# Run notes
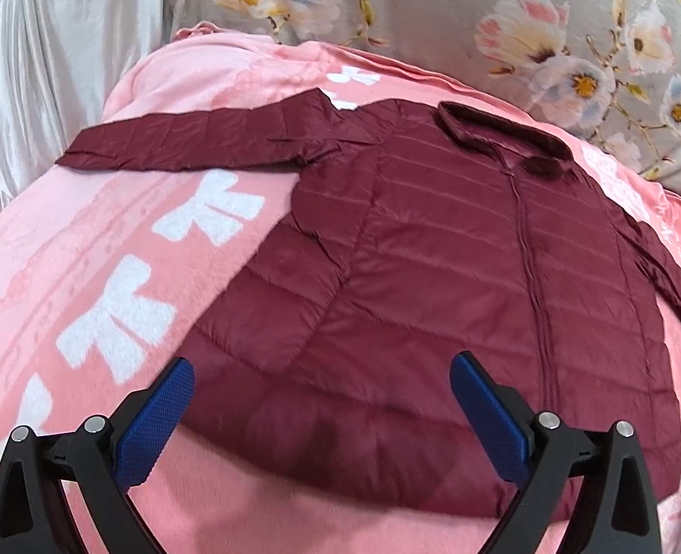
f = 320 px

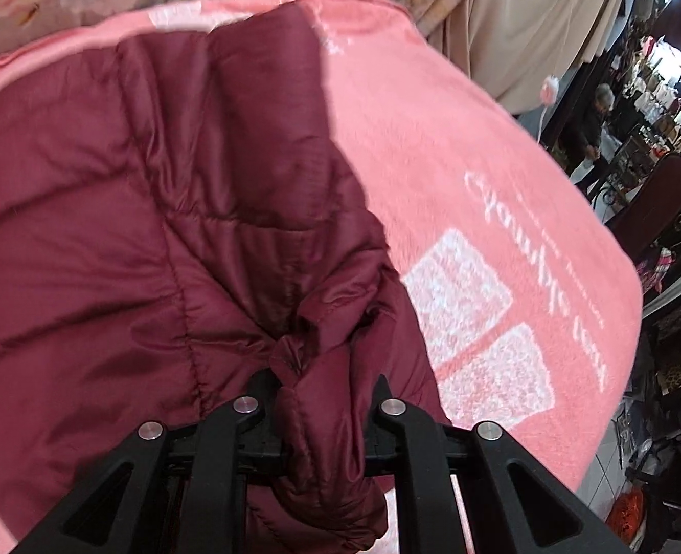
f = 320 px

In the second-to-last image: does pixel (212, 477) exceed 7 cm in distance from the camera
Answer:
Yes.
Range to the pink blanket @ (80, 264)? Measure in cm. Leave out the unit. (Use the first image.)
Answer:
22.7
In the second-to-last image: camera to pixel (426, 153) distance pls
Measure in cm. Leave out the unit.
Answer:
37.7
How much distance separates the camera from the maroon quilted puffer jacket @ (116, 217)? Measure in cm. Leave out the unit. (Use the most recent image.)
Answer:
15.5
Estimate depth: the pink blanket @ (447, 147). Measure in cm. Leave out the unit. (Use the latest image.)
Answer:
36.5
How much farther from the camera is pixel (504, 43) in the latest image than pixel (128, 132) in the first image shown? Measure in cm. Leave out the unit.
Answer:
25.2
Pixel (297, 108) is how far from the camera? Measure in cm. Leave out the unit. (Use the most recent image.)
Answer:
14.4
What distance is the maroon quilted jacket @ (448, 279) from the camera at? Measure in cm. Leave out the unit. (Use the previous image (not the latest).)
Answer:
24.1
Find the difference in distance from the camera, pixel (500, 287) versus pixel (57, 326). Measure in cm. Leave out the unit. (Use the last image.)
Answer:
15.5
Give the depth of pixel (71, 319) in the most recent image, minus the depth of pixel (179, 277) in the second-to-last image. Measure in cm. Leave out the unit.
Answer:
-11.2
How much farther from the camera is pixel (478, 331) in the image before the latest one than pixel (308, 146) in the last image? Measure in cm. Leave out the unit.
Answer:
6.2
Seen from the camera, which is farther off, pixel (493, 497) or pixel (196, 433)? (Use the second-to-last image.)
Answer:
pixel (196, 433)
